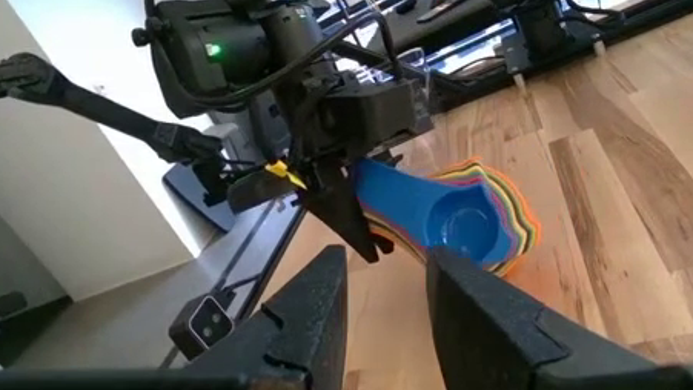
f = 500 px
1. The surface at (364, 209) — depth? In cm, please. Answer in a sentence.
From where the picture was taken, the surface at (364, 209) is about 37.3 cm away.
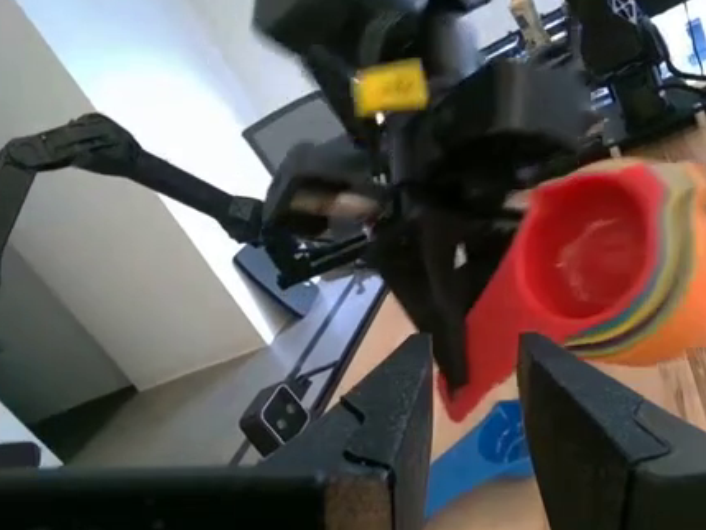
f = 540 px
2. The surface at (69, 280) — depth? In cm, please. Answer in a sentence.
From where the picture was taken, the surface at (69, 280) is about 357.6 cm away.
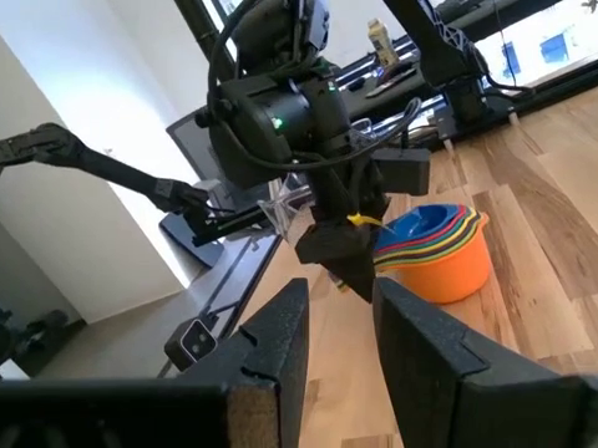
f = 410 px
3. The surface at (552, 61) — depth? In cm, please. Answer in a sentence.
From where the picture was taken, the surface at (552, 61) is about 80.7 cm away.
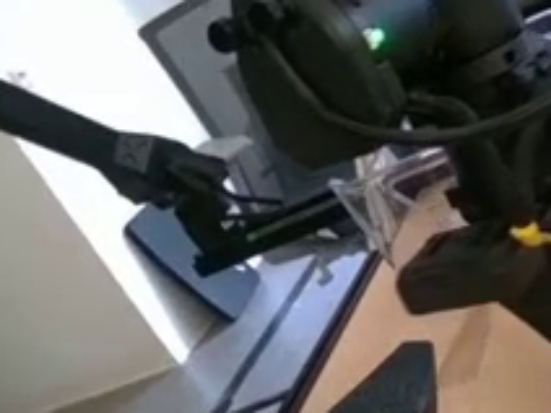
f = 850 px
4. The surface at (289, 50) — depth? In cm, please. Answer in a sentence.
From where the picture was taken, the surface at (289, 50) is about 30.7 cm away.
